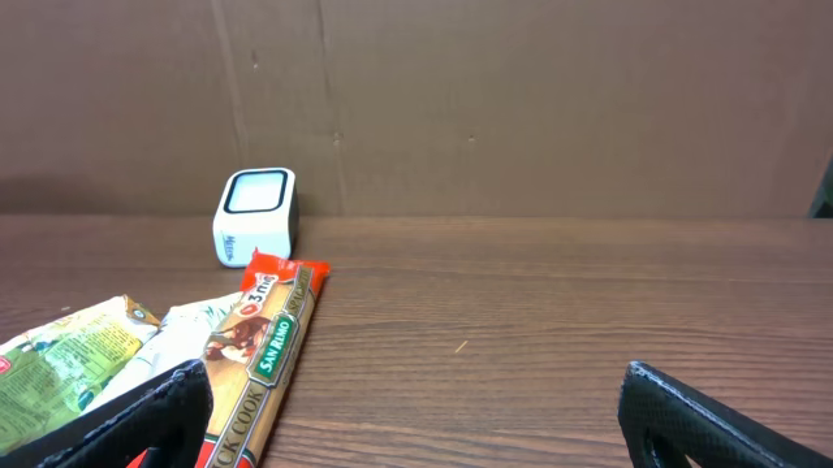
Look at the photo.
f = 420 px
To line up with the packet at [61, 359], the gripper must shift left.
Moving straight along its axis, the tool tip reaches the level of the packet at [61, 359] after 14.5 centimeters.
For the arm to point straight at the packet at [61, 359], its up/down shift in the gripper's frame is 12.2 centimeters down.
